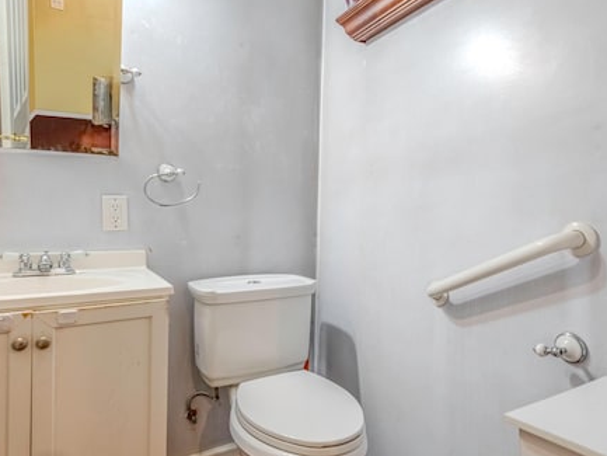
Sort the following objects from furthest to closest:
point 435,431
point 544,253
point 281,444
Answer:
point 435,431 → point 281,444 → point 544,253

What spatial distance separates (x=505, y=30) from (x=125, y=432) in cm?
152

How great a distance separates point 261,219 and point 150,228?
46 centimetres

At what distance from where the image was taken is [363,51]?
160 centimetres

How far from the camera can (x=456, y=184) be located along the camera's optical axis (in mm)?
1214

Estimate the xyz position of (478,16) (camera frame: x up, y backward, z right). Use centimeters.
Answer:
(62, -114, 51)

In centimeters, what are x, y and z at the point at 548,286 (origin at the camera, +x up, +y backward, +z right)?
(-14, -97, 60)

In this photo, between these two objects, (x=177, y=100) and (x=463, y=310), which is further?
(x=177, y=100)

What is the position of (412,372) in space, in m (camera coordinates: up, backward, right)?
(-0.49, -1.38, 0.38)

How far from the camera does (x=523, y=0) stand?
3.34 feet

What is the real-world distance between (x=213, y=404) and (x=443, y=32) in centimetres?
165

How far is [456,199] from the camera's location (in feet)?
3.98

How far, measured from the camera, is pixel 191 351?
1.65 m

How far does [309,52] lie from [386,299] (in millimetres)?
1180

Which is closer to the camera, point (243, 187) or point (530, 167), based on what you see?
point (530, 167)

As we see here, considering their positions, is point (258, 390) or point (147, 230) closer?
point (258, 390)

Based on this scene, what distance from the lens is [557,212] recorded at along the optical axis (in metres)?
0.96

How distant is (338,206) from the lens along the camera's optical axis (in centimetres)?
179

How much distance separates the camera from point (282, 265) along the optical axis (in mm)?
1861

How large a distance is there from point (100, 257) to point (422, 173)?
3.84 ft

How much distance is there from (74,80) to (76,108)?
0.31 ft

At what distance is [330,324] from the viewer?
6.07ft

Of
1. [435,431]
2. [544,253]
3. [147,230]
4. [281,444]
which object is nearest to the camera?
[544,253]
